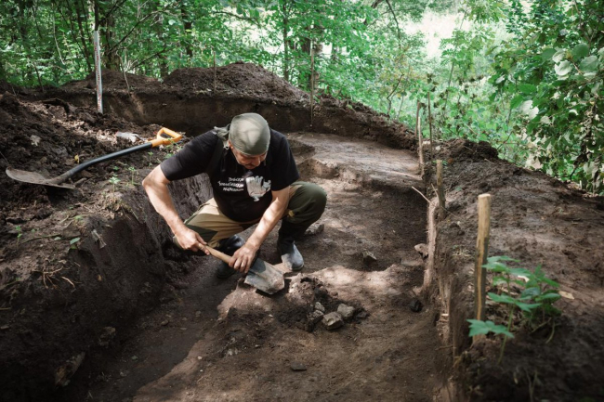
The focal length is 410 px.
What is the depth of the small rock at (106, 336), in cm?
255.9
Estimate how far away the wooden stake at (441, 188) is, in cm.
275.0
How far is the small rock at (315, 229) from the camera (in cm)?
391.2
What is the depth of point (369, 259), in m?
3.490
